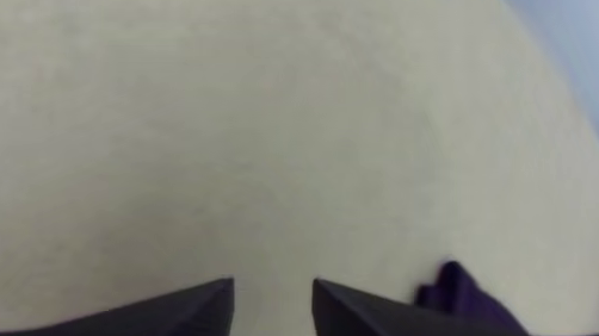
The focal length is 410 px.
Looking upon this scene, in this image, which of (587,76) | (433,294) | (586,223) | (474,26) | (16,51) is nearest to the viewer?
(16,51)

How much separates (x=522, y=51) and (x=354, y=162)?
21.3 centimetres

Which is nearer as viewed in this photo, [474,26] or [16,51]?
[16,51]

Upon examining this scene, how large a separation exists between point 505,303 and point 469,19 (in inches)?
7.69

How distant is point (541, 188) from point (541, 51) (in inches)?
4.97

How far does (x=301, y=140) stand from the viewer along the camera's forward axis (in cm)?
16.6

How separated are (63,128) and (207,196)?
55mm

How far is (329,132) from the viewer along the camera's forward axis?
174mm

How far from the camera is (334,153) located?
175mm

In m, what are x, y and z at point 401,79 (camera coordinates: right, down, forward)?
(0.052, -0.045, 0.202)

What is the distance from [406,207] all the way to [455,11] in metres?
0.136

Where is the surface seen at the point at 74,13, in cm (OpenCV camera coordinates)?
(-7.6, -5.4, 11.9)

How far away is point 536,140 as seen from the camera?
0.290 meters

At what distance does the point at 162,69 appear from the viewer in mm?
136

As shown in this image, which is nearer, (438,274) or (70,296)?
(70,296)

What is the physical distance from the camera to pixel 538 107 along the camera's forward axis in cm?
29.9

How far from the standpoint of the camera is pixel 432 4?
22.6cm

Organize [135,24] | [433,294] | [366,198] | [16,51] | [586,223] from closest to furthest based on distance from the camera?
[16,51] → [135,24] → [366,198] → [433,294] → [586,223]

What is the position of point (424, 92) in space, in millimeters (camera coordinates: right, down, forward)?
(67, -41, 212)

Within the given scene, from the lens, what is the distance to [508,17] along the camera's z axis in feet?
0.934

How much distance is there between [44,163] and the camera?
4.41 inches

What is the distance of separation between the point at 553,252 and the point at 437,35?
220 millimetres

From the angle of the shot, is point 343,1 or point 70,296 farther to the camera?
point 343,1
